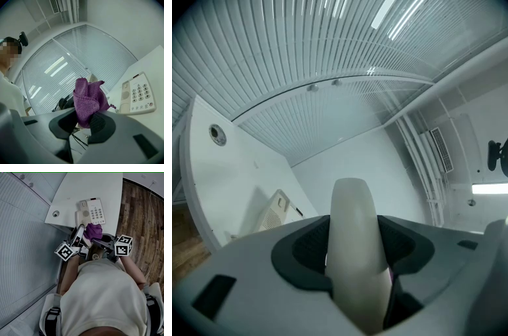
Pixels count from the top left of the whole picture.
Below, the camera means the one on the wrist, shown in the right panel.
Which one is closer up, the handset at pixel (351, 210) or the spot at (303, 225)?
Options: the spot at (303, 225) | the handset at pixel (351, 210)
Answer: the spot at (303, 225)
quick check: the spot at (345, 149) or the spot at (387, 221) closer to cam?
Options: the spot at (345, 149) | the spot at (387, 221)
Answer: the spot at (387, 221)
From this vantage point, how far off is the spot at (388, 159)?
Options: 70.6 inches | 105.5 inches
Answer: 70.6 inches
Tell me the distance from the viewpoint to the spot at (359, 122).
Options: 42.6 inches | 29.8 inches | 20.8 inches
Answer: 42.6 inches
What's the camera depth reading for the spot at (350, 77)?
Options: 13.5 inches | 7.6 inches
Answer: 13.5 inches
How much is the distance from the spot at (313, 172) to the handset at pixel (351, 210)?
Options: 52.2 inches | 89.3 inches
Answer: 52.2 inches
